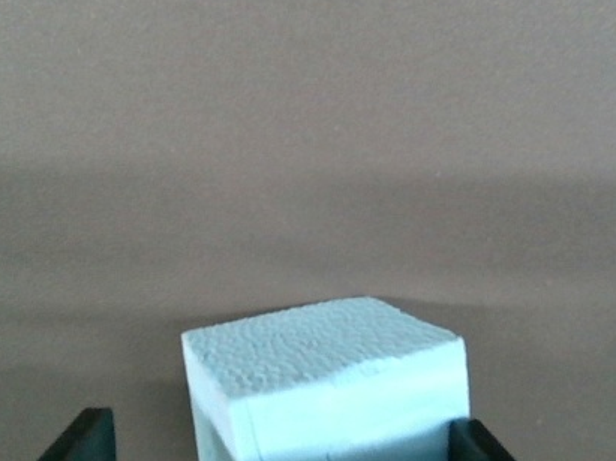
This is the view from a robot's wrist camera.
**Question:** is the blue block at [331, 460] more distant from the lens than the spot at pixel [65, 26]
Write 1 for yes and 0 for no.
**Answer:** 0

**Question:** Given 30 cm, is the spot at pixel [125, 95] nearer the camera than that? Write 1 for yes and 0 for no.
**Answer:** 1

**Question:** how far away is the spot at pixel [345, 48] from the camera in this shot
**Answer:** About 16.7 cm

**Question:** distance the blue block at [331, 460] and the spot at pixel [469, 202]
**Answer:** About 9.1 cm

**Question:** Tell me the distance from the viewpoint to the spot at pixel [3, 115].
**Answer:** About 16.7 cm

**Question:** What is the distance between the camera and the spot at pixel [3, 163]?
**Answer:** About 17.1 cm

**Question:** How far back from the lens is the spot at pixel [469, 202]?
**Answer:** About 18.2 cm

